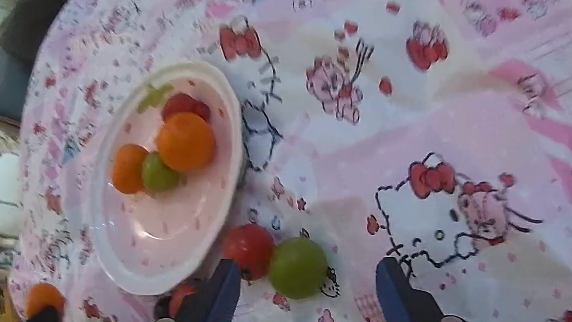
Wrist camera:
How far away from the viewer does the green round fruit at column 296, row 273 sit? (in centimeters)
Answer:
The depth is 15.4 centimeters.
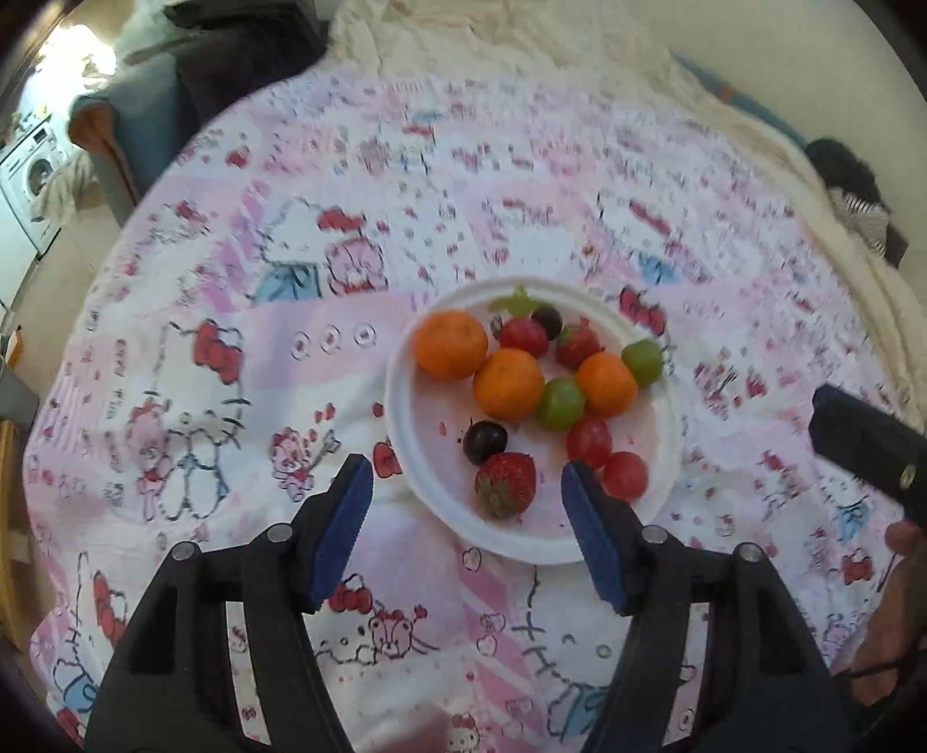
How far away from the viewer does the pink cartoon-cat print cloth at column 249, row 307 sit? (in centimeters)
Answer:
The depth is 21.0 centimeters.
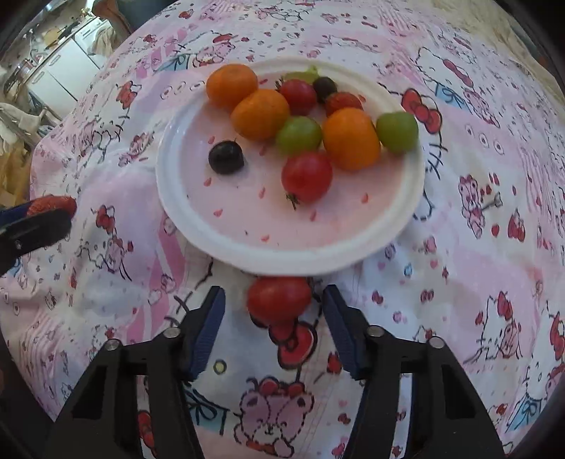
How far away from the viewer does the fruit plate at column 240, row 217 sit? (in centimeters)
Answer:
The depth is 14.5 centimeters.
